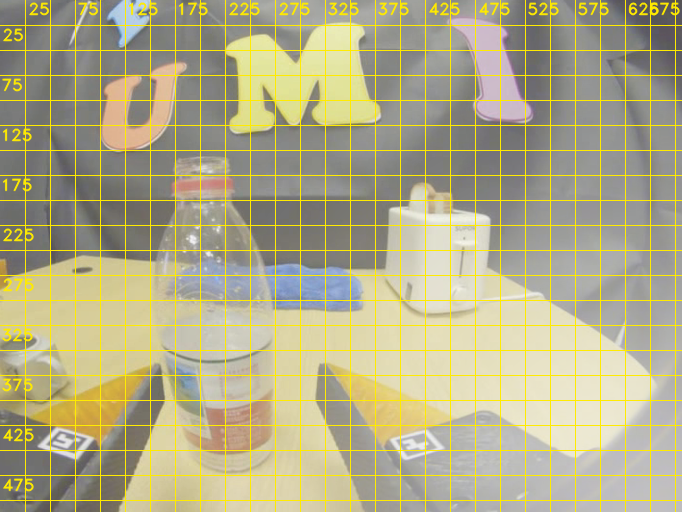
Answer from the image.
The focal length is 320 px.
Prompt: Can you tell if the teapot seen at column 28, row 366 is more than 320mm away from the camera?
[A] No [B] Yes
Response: [A] No

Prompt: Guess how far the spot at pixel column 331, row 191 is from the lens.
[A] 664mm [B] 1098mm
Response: [A] 664mm

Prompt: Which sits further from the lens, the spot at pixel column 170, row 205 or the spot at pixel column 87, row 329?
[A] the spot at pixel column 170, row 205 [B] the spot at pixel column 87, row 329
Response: [A] the spot at pixel column 170, row 205

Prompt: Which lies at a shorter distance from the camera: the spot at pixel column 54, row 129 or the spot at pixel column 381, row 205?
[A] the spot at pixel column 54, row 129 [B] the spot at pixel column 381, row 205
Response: [B] the spot at pixel column 381, row 205

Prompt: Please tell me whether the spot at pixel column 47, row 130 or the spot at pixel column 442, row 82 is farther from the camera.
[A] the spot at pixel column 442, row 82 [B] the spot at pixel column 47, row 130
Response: [B] the spot at pixel column 47, row 130

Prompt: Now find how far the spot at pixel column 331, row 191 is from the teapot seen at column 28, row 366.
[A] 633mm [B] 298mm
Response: [A] 633mm

